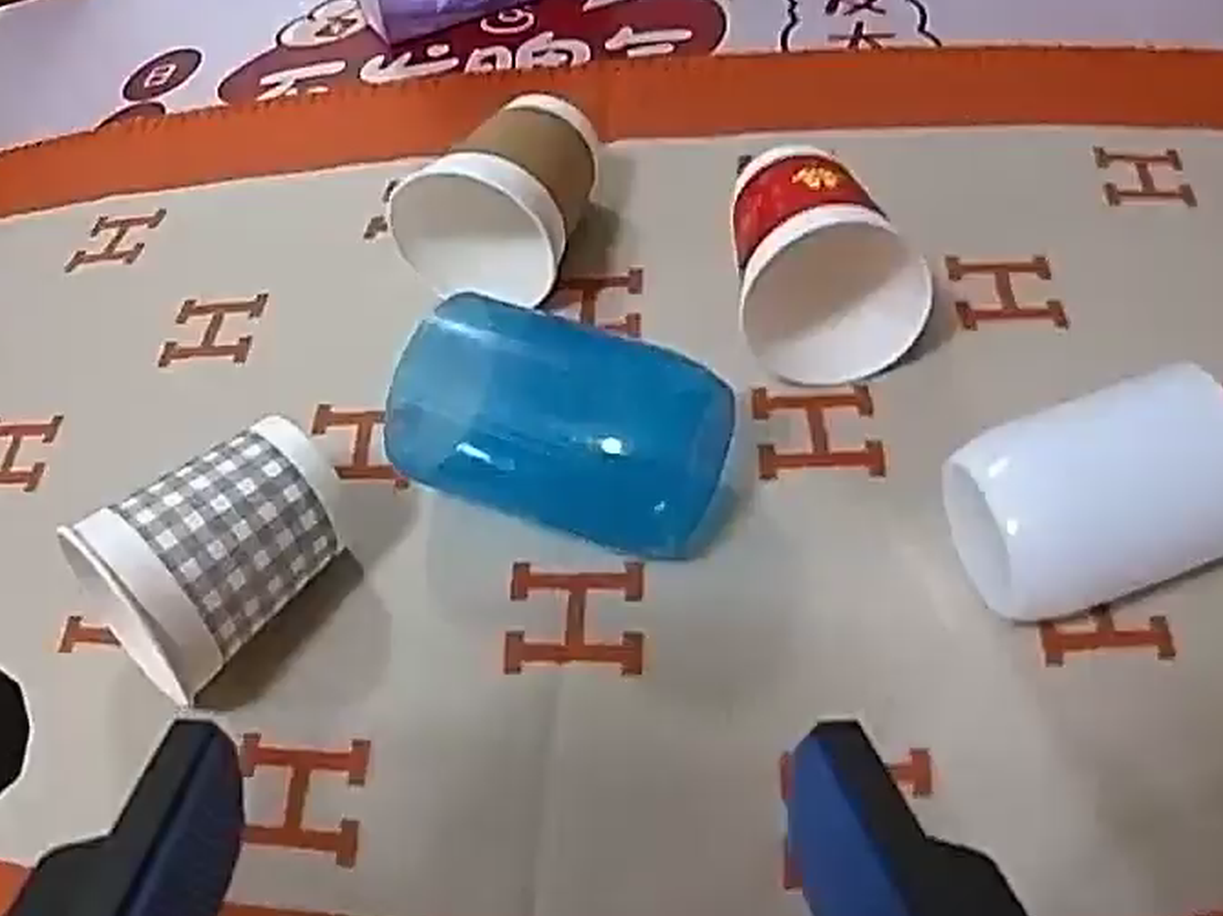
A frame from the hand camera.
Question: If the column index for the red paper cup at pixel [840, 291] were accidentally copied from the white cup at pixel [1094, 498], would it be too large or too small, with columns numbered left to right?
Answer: too large

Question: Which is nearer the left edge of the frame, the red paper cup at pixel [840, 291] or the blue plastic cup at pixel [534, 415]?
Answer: the blue plastic cup

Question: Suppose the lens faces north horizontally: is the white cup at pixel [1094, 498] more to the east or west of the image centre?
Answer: east

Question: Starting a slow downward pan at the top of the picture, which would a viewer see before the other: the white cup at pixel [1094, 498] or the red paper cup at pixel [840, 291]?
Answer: the red paper cup

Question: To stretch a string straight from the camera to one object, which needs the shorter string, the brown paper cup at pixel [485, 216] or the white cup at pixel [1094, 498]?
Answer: the white cup

